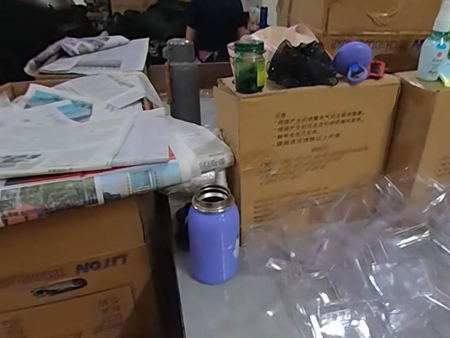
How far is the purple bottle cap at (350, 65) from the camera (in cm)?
54.3
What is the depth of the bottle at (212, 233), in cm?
52.0
